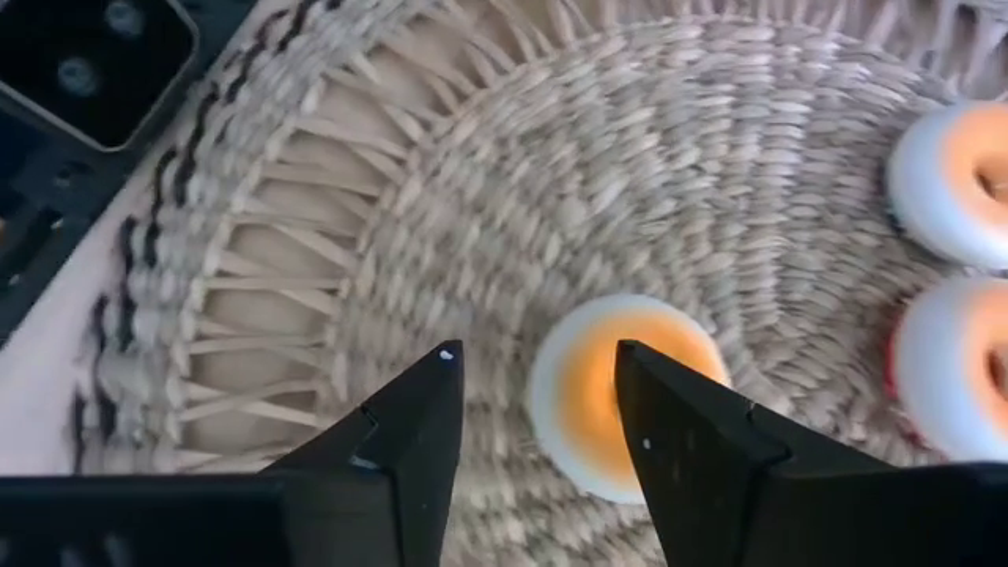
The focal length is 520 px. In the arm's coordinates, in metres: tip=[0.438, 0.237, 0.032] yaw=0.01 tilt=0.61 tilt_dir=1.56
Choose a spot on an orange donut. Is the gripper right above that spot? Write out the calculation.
Orange donut: at (586, 391)
Spot straight below the gripper: (545, 371)
Offset right in the picture ≈ 0.009 m
Offset up in the picture ≈ -0.005 m
Picture right, in the arm's axes = (cos(yaw), sin(yaw)) = (cos(0.01), sin(0.01)) = (1.000, 0.010)
Picture up, in the arm's axes = (-sin(yaw), cos(yaw)) = (-0.010, 1.000)
Move = offset right × picture right + offset up × picture up = 0.009 × (1.000, 0.010) + (-0.005) × (-0.010, 1.000) = (0.009, -0.005) m
New position = tip + move = (0.438, 0.237) + (0.009, -0.005) = (0.447, 0.232) m
Distance to move = √(0.009² + (-0.005)²) = 0.010 m
Lined up (within 0.02 m)? 0.010 < 0.02, so yes
